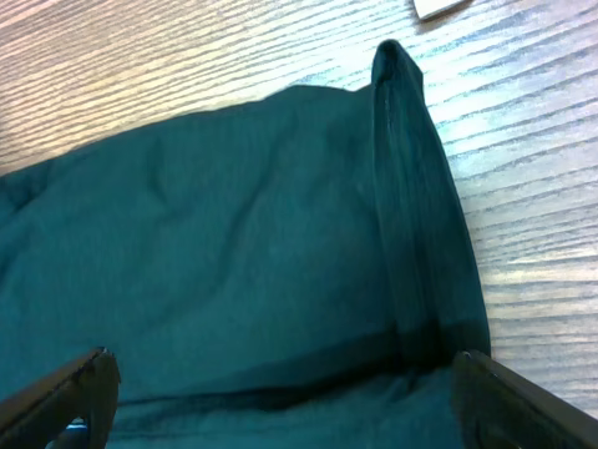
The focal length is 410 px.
### Is the gripper more to the left than the cloth near 234,245 is?
No.

### If the gripper moves 10cm in the direction it points, is it still short of the cloth near 234,245, or not?
Yes.

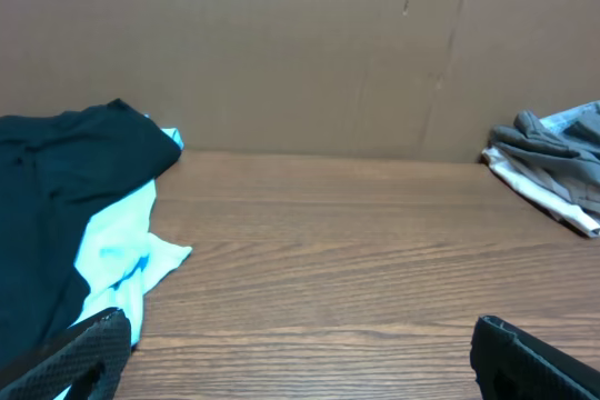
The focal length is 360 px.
### Is the gripper more to the left than the dark cloth near 41,170 is?
No.

### If the gripper moves 20cm in the direction it points, is it still short of the dark cloth near 41,170, or not?
Yes.

